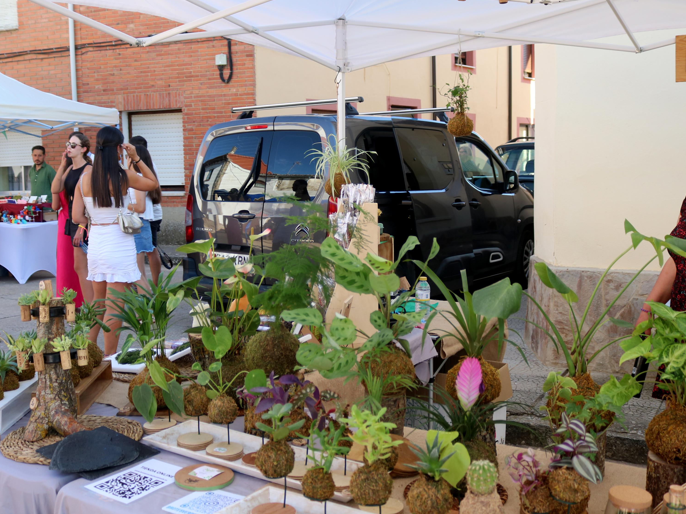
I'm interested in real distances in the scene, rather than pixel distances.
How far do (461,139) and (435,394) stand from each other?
5.37m

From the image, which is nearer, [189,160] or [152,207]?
[152,207]

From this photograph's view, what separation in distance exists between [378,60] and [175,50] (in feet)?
24.8

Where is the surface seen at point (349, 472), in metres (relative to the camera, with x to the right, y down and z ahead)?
(0.02, 0.50, 1.61)

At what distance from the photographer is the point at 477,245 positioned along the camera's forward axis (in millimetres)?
6787

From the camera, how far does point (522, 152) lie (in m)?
10.2

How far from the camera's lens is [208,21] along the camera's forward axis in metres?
3.47

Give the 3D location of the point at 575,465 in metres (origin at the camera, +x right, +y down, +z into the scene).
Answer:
(0.44, 0.40, 1.33)

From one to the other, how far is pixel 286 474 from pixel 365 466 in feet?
0.70

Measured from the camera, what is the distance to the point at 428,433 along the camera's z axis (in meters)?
1.48

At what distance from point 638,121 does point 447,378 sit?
3.63 m

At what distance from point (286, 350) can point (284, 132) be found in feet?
11.9

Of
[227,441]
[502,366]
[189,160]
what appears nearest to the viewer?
[227,441]

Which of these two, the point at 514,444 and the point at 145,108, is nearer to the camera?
the point at 514,444

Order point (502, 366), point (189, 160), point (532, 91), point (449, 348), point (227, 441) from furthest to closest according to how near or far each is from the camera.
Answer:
1. point (532, 91)
2. point (189, 160)
3. point (449, 348)
4. point (502, 366)
5. point (227, 441)

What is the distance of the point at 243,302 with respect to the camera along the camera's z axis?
2558mm

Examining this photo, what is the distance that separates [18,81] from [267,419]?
1240cm

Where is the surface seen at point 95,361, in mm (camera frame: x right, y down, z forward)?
(-827, 348, 2273)

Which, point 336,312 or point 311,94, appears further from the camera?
point 311,94

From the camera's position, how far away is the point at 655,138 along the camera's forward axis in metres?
4.66

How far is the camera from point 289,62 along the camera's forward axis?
11446 mm

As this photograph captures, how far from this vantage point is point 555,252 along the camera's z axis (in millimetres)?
5056

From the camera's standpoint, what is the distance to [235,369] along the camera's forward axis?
2.10 metres
